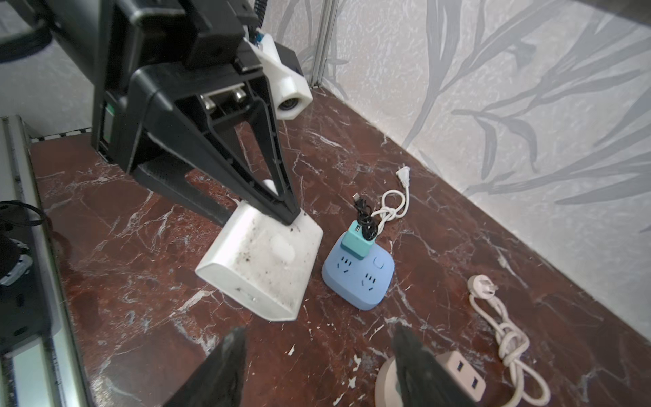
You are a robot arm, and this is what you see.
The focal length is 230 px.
**Question:** Horizontally speaking, is the blue socket block at pixel <363, 278> between the white plug and the left edge of the image?
**Answer:** no

**Question:** For a viewer looking at a mirror reflection of this photo, which item sits on the left-hand side, the blue socket block at pixel <363, 278> or the white plug?
**Answer:** the blue socket block

